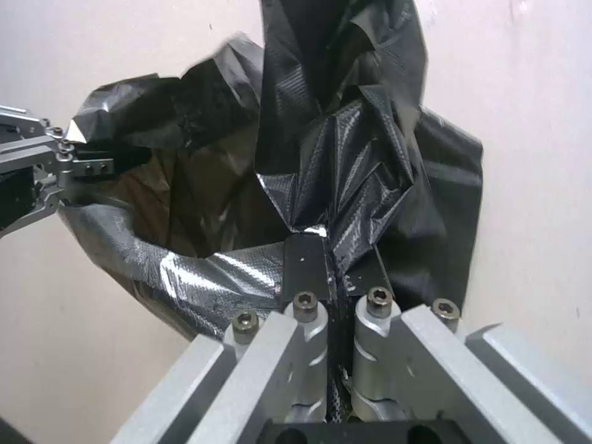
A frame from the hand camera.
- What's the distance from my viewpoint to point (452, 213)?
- 0.32 metres
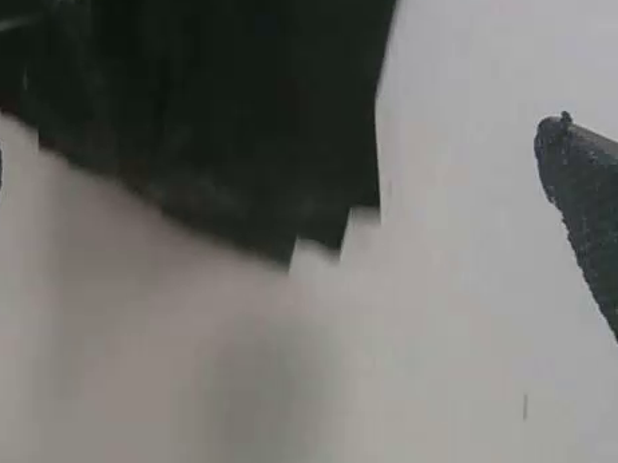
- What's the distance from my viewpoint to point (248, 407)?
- 0.54 metres
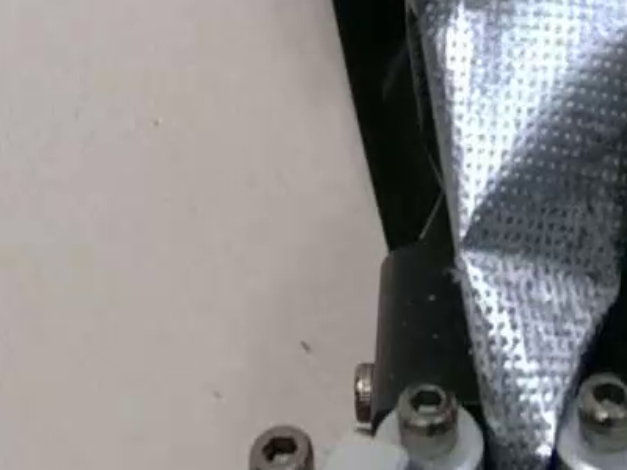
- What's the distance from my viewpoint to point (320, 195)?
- 0.32 metres
